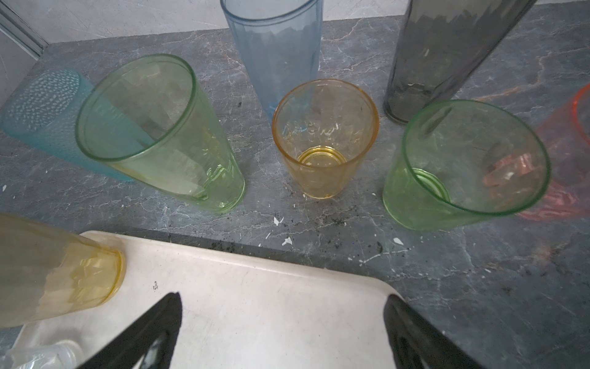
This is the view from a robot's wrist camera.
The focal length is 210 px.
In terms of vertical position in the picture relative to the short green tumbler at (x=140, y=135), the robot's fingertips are further down.
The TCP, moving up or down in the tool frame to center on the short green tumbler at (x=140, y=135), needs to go 1.8 in up.
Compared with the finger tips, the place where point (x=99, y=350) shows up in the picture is lower.
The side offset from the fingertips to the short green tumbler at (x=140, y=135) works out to 4.6 in to the left.
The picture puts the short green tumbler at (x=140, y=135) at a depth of 6.6 in.
